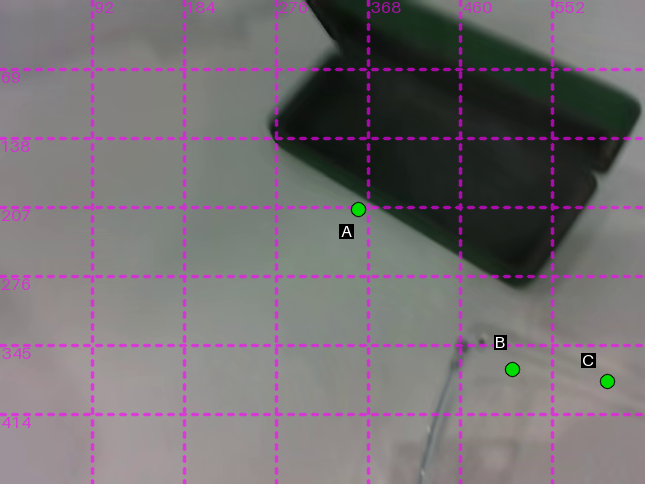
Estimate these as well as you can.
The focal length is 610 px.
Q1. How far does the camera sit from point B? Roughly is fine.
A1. about 11 inches

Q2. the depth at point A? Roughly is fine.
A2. about 13 inches

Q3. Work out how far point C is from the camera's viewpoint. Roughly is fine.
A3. about 11 inches

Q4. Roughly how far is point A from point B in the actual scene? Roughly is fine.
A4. about 4 inches

